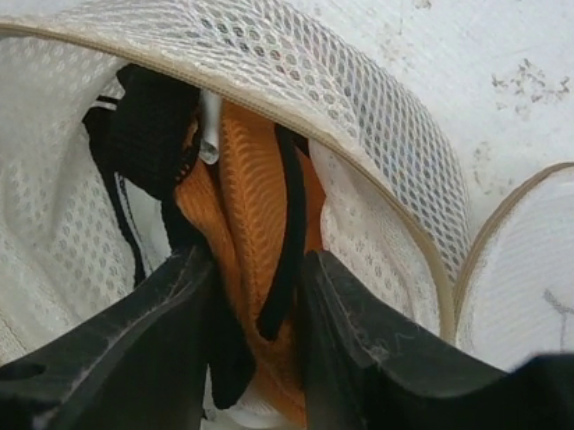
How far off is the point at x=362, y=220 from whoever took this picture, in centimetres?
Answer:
17 cm
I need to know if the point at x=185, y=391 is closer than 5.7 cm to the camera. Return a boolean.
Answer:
false
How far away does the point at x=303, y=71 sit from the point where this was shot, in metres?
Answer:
0.16 m
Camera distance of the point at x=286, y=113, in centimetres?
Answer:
14 cm
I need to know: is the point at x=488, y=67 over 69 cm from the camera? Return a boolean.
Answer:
false
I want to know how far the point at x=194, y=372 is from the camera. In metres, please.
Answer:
0.11 m
